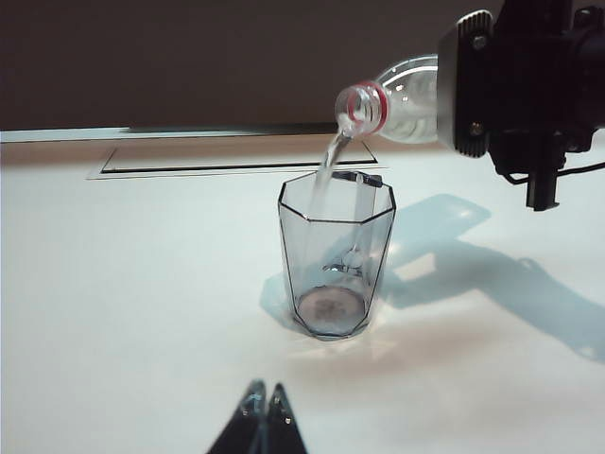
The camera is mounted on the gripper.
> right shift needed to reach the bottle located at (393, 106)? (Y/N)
Y
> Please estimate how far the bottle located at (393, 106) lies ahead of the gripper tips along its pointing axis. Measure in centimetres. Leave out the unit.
23.3
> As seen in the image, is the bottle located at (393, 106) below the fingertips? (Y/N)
N
